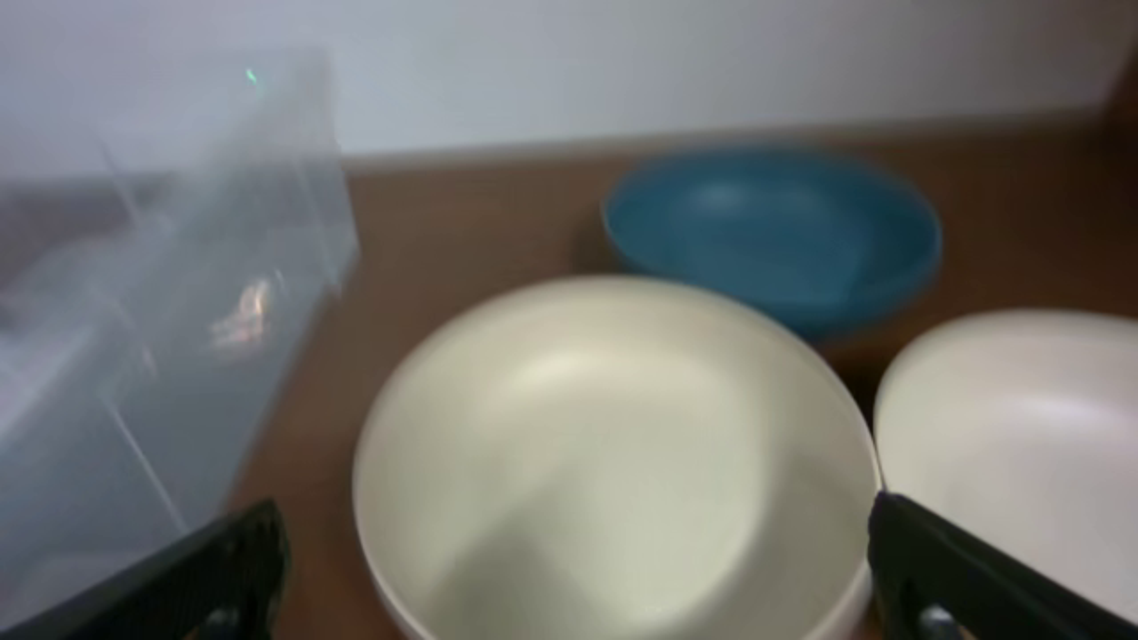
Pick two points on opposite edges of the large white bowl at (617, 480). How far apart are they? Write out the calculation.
Physical size ≈ 19.9 cm
Opposite edges: (356, 458), (873, 458)
Size in the image = 873 - 356 = 517 px
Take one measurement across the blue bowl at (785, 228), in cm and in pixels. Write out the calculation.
Physical size ≈ 20.6 cm
Opposite edges: (634, 172), (925, 286)
Size in the image = sqrt((925 - 634)^2 + (286 - 172)^2) = 313 px
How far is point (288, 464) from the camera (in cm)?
28.9
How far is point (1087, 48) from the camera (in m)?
0.538
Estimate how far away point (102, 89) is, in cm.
54.6
